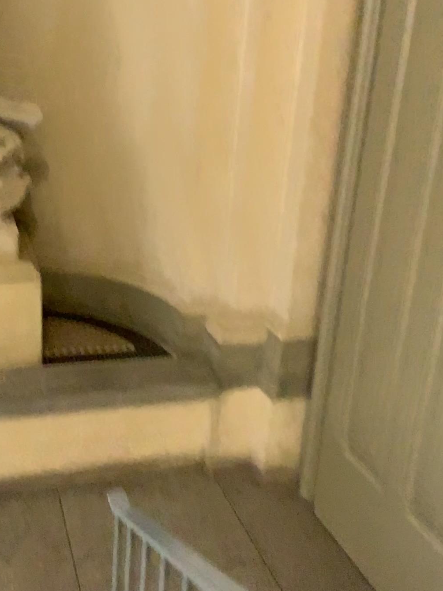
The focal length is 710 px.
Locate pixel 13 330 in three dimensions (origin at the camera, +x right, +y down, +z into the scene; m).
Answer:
(-0.94, 0.16, 3.17)

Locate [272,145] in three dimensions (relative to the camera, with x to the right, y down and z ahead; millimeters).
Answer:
(219, -653, 3085)

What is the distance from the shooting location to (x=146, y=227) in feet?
12.0

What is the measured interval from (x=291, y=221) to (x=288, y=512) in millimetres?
1317

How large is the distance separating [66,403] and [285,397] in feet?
3.34

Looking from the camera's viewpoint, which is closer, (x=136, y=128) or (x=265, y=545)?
(x=265, y=545)

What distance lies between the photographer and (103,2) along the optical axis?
3480mm

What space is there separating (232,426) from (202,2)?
1.95 meters

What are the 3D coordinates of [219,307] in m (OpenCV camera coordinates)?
(-0.01, 0.06, 3.41)

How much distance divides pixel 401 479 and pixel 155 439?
4.10 ft

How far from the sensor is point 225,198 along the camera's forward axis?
3.24 metres

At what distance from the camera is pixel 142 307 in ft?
12.2

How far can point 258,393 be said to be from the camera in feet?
11.1

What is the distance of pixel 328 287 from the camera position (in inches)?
117

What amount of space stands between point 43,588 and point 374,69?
7.46 ft

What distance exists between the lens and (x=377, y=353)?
2.66 meters

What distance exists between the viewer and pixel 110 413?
10.4 feet

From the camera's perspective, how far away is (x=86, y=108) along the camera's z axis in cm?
367

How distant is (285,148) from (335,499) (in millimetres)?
1515
